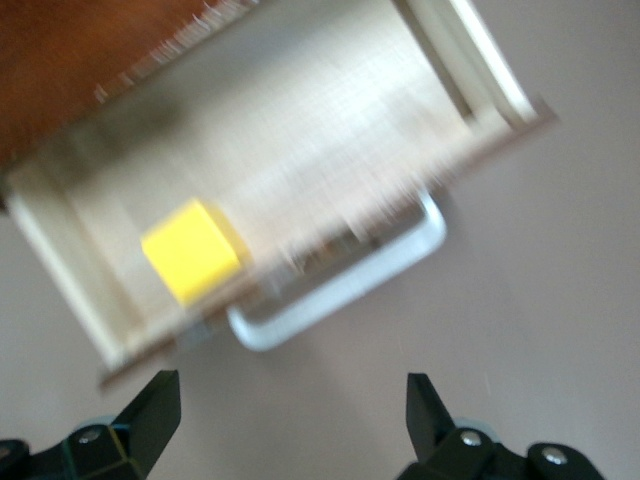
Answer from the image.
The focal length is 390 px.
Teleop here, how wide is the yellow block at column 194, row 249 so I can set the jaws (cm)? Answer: 6.2
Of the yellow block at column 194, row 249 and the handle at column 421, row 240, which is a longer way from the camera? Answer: handle
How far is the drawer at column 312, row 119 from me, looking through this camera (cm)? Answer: 30.4
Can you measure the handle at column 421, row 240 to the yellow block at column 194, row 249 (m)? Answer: 0.218
